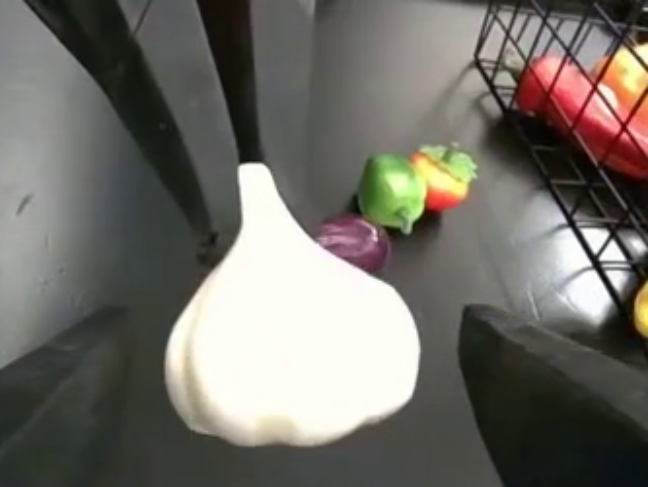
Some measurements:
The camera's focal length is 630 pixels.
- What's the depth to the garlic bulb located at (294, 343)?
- 9.1 centimeters
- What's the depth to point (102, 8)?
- 9.6 centimeters
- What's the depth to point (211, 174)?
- 9.6 centimeters
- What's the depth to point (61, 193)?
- 26.1 centimeters
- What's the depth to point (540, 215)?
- 35.9 centimeters
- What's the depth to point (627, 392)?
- 7.8 centimeters
